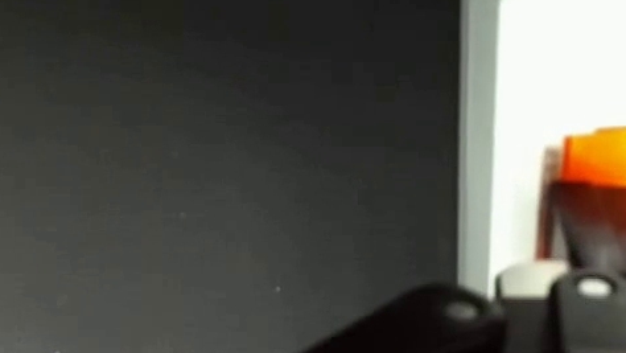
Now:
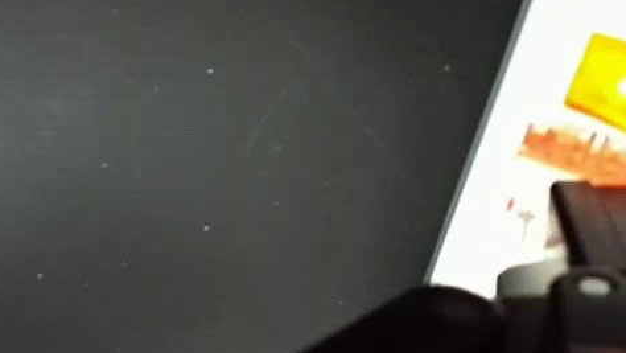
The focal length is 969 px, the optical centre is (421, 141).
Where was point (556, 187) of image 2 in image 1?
moved
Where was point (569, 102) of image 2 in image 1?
out of view
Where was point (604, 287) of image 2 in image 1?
on the gripper
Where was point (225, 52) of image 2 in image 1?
out of view
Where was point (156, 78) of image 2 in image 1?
out of view
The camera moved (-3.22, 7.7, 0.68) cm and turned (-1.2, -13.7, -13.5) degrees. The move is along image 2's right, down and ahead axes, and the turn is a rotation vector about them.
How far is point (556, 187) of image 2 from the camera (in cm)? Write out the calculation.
Match in image 1: it moved, so can't triangulate
Depth ≈ 16.5 cm
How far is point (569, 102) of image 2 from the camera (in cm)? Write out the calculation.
Match in image 1: out of view, so can't triangulate
Depth ≈ 19.1 cm
